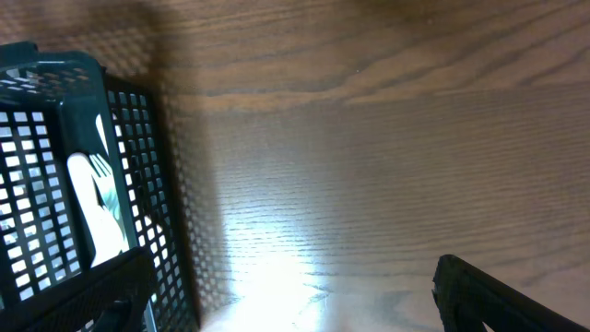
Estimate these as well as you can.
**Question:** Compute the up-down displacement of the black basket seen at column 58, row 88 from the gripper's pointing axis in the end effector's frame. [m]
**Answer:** Target offset 0.025 meters up.

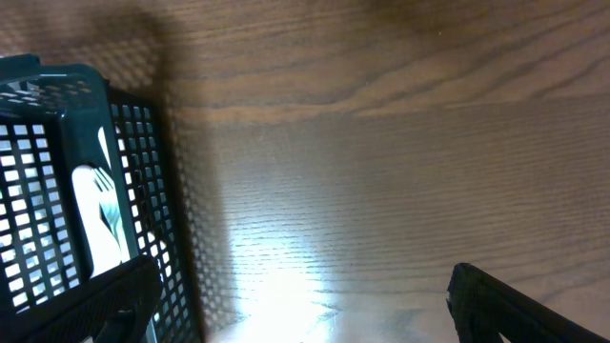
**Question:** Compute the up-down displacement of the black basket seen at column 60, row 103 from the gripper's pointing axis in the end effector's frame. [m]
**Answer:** Target offset 0.015 meters up.

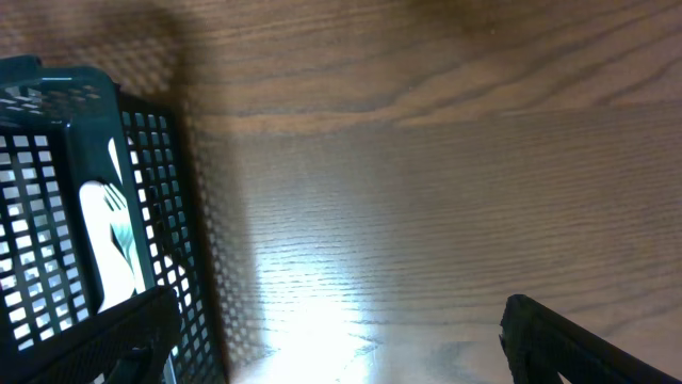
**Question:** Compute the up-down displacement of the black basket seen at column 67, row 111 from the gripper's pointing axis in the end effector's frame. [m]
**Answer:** Target offset 0.018 meters up.

